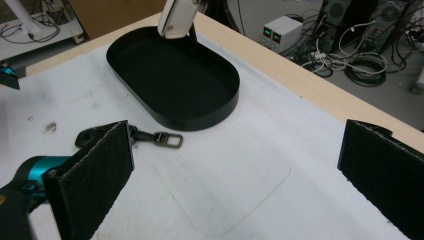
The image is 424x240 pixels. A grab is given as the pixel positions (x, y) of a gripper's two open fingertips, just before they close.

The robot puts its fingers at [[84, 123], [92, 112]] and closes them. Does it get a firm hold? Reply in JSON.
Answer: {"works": false, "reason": "misses"}

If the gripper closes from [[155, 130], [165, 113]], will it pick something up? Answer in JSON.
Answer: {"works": true}

